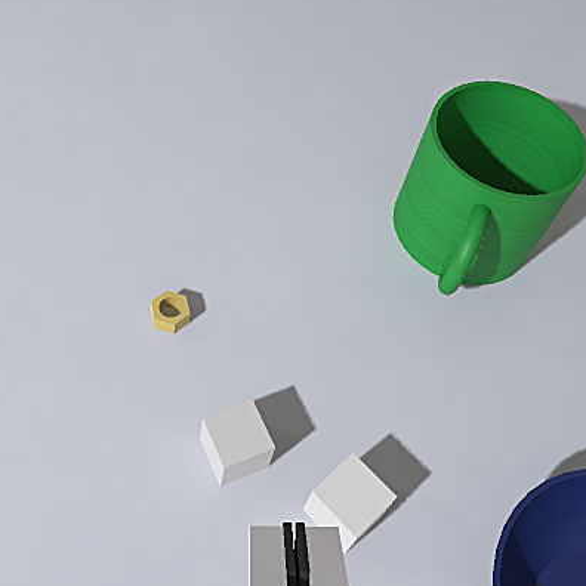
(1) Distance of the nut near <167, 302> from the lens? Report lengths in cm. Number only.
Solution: 42.6
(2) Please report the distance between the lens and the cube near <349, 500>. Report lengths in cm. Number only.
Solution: 35.9
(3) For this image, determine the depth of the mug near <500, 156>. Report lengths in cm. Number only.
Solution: 48.9
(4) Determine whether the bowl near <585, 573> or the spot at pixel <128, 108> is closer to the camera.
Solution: bowl near <585, 573>
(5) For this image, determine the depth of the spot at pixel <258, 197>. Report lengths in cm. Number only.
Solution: 48.1
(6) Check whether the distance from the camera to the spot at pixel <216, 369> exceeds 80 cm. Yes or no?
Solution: No
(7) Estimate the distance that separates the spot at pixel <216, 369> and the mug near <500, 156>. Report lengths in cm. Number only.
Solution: 22.5
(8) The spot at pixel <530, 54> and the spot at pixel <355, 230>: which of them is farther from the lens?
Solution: spot at pixel <530, 54>
